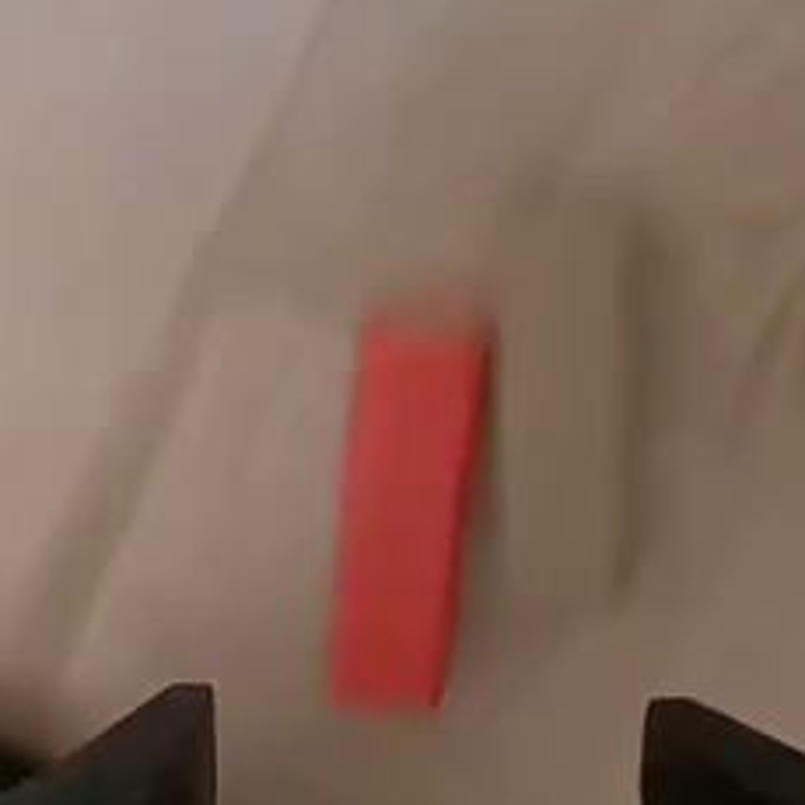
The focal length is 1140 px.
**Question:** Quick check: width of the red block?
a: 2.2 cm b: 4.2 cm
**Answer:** a

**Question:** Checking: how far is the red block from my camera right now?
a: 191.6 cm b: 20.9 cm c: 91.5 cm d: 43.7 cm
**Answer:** b

